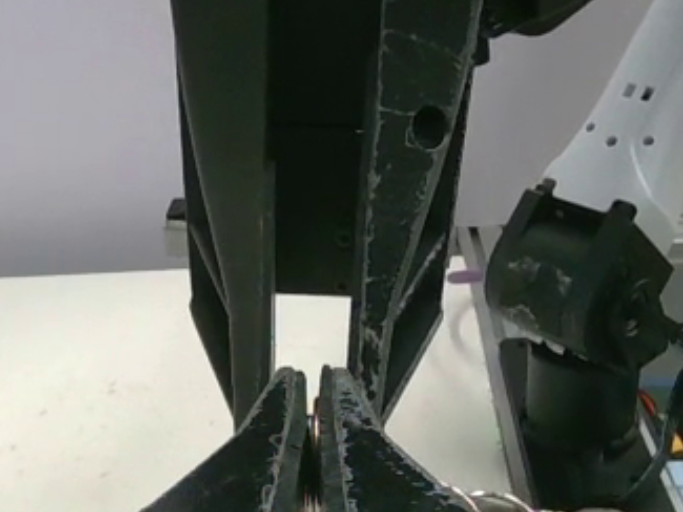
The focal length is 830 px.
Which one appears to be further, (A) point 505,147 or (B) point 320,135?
(A) point 505,147

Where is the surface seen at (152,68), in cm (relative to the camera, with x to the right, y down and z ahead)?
(-16.2, -16.0, 70.6)

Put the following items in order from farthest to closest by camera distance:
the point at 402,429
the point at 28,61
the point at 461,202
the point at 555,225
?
the point at 461,202
the point at 28,61
the point at 402,429
the point at 555,225

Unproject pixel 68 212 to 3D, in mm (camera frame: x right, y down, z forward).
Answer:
(-256, -40, 766)

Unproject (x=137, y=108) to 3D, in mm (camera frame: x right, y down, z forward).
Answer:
(-179, -129, 721)

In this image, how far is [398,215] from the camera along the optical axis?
174 mm

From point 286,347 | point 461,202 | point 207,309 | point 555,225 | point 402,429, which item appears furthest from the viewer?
point 461,202

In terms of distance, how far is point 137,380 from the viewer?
57.5 cm

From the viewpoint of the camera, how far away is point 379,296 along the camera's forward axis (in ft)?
0.561

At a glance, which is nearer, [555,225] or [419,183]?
[419,183]

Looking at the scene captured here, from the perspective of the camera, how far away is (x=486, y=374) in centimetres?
55.8

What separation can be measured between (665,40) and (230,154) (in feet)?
1.071

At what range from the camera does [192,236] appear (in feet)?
0.673

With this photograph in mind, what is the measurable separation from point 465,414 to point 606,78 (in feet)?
1.162

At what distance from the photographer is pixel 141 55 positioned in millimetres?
702

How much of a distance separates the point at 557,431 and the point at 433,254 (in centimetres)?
29.3

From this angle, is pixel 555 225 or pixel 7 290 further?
pixel 7 290

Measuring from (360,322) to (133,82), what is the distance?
0.595m

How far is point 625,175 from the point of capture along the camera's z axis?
1.370ft

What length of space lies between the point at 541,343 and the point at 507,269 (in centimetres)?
4.7

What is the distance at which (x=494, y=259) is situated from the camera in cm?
44.8

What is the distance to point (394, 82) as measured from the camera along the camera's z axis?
17.3 cm

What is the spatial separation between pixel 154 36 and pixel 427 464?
428 millimetres
